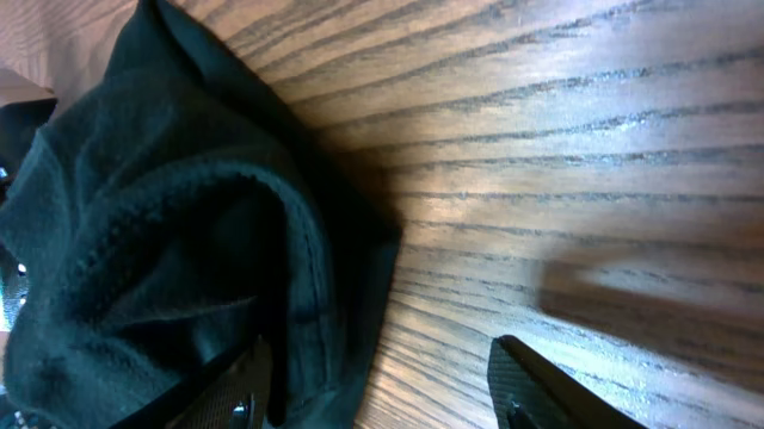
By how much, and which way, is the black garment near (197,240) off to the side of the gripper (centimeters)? 6.0 centimeters to the left
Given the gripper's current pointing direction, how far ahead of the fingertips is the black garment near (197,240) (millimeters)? 40 millimeters
